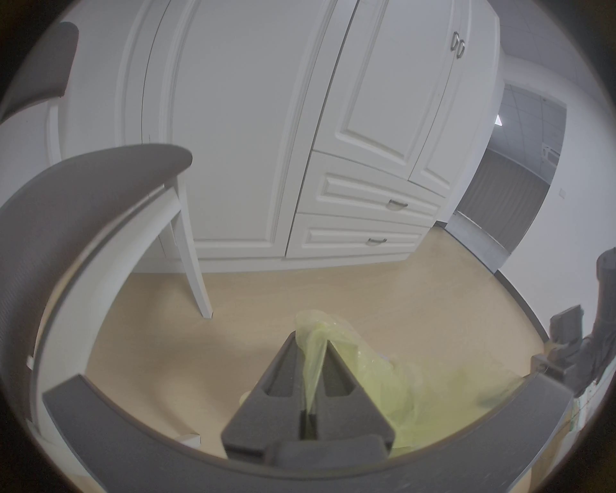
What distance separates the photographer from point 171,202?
0.618 feet

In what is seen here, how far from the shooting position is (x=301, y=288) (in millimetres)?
605

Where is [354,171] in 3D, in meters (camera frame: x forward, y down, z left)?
(0.453, -0.220, -0.134)

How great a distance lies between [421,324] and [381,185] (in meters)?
0.589

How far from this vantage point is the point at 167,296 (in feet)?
1.365

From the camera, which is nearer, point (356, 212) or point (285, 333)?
point (285, 333)

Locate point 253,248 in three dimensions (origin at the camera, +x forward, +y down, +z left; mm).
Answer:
(524, 5, 175)

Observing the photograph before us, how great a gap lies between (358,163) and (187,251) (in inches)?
19.07

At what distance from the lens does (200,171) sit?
1.064ft

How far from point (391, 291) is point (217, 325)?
71.2 cm

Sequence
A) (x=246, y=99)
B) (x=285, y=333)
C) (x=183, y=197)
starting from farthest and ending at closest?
(x=285, y=333)
(x=246, y=99)
(x=183, y=197)

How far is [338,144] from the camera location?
38.8 cm

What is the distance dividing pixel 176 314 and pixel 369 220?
71.7cm

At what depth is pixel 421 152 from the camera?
474 mm

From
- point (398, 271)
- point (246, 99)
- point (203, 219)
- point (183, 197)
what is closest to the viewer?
point (183, 197)

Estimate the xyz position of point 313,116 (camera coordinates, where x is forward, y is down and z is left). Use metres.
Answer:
(0.326, -0.303, -0.013)

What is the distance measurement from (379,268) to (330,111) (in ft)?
2.414

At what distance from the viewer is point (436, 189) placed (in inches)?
24.48

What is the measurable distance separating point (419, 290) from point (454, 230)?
2.334 meters

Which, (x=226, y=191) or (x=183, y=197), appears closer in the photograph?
(x=183, y=197)

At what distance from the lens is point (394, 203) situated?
584 millimetres

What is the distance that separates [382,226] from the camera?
2.159 feet

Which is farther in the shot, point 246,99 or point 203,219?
point 203,219
